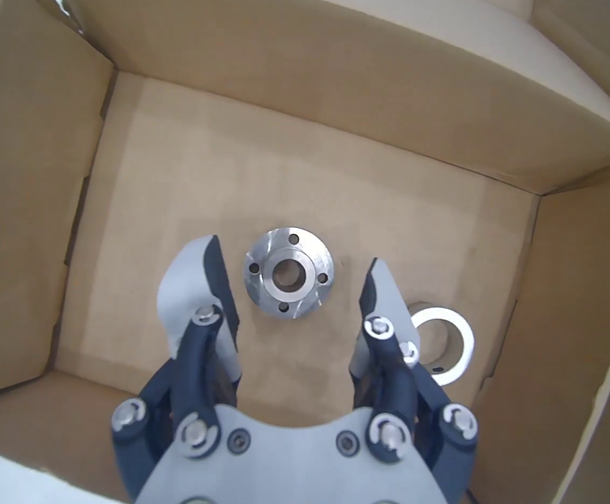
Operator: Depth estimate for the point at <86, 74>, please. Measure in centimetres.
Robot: The point at <86, 74> sits about 13.5 centimeters away.
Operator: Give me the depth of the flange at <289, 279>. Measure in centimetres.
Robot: The flange at <289, 279> sits about 16.1 centimeters away.
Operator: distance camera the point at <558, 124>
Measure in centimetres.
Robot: Roughly 12.6 centimeters from the viewpoint.
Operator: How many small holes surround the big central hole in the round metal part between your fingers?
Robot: There are four small holes around the central one.
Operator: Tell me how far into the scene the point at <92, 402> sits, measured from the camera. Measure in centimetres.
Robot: The depth is 14.1 centimeters.
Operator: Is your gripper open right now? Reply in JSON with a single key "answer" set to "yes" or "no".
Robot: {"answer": "yes"}
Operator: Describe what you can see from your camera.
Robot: I'm looking down into an open cardboard box with my two-fingered gripper reaching in from the bottom of the view. A shiny round metal part with a hole in its middle lies between my fingertips. A plain metal ring sits to the right, partly behind my right finger.
